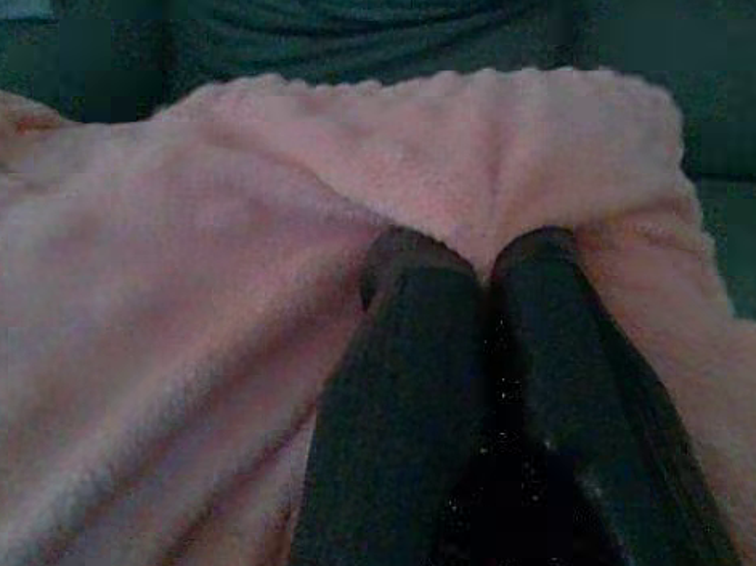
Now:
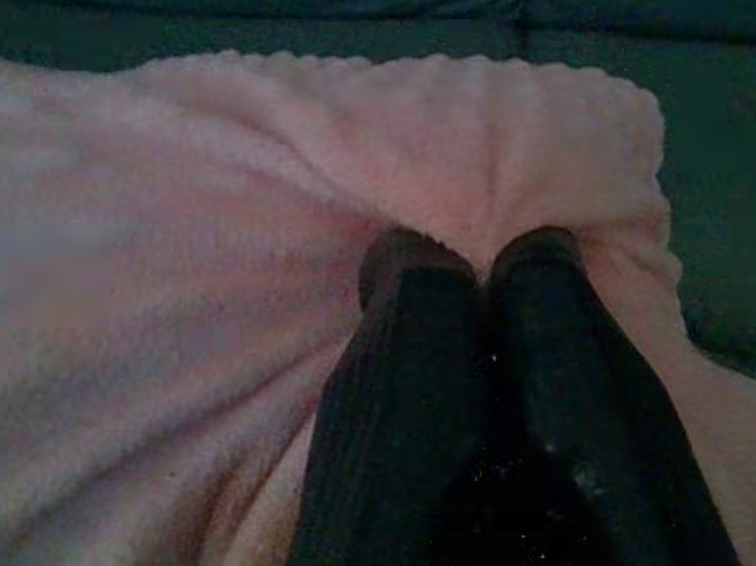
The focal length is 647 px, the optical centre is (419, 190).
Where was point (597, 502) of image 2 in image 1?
on the gripper
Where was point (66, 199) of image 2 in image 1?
hidden
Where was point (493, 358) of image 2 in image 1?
on the gripper
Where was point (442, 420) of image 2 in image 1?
on the gripper
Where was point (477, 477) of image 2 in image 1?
on the gripper
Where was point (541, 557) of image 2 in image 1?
on the gripper
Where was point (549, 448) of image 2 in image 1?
on the gripper
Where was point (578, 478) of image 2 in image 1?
on the gripper
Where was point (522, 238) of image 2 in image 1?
on the gripper
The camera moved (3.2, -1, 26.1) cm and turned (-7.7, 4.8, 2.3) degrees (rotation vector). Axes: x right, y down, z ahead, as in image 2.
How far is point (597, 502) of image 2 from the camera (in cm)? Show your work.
Same point in image 1: it moves with the camera, so can't triangulate
Depth ≈ 5.6 cm
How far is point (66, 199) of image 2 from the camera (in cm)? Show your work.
Same point in image 1: hidden, so can't triangulate
Depth ≈ 10.9 cm
